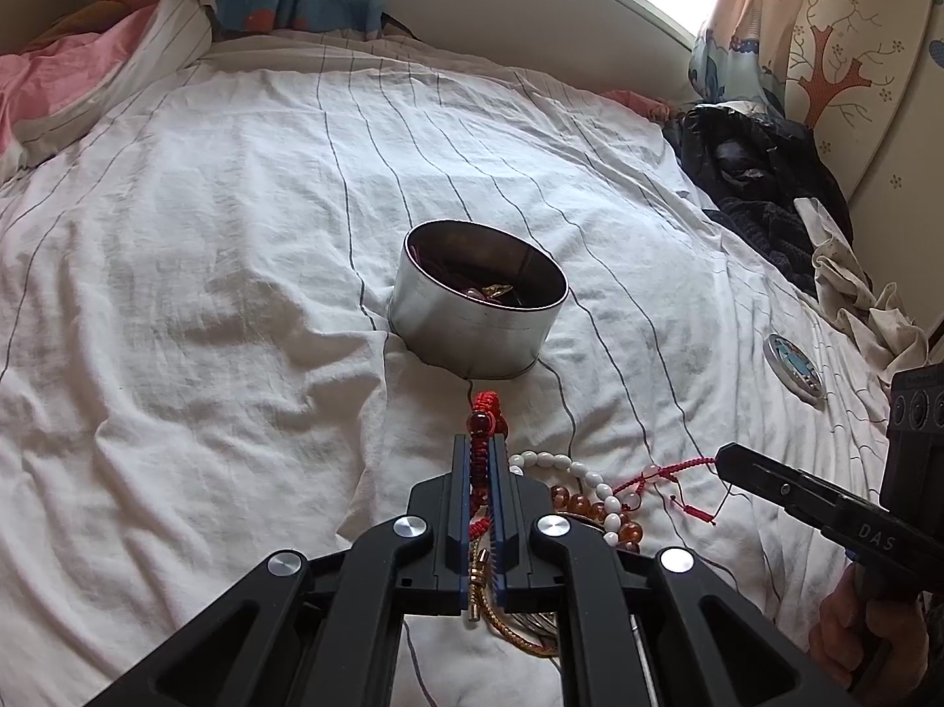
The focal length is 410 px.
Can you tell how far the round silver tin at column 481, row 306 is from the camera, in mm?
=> 193 millimeters
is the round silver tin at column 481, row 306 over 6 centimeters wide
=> Yes
